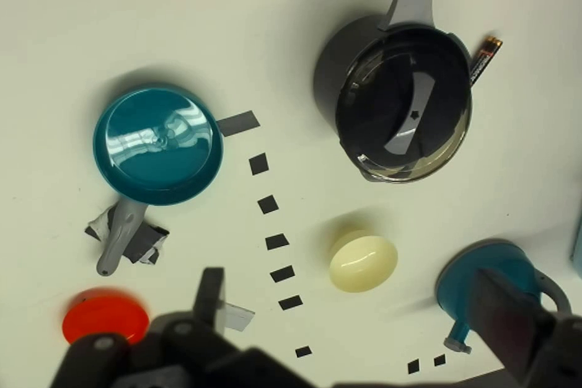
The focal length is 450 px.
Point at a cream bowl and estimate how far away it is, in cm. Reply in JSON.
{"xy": [364, 264], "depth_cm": 52.7}
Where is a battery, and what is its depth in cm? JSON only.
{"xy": [485, 59], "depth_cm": 42.9}
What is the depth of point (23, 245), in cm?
46.2
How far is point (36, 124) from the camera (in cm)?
40.0
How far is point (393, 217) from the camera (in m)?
0.53
